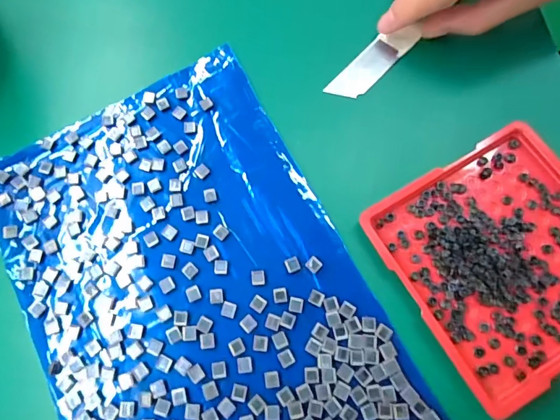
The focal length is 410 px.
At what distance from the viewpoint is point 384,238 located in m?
0.204

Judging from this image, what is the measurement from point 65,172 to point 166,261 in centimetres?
7.5

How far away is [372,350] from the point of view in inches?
7.50

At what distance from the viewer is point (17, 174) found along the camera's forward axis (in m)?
0.216

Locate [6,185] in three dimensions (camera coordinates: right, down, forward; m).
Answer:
(-0.145, -0.013, 0.214)

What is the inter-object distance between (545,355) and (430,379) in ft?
0.167

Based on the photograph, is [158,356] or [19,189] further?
[19,189]

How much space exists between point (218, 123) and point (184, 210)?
52 mm

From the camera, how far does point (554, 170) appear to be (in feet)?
0.681

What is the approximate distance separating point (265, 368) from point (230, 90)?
0.471ft

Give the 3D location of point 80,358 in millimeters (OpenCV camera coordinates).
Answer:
(-92, 68, 195)

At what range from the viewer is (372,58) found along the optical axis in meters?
0.230

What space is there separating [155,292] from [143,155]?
0.073 m

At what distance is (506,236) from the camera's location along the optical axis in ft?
0.661

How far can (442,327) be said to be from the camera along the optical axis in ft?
0.631

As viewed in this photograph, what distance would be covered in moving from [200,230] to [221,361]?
0.061 meters

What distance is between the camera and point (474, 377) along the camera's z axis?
0.184 metres

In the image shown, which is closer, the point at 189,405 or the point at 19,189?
the point at 189,405

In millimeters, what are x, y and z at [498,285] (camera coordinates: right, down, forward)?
(100, 34, 195)

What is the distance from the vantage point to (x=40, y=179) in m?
0.216
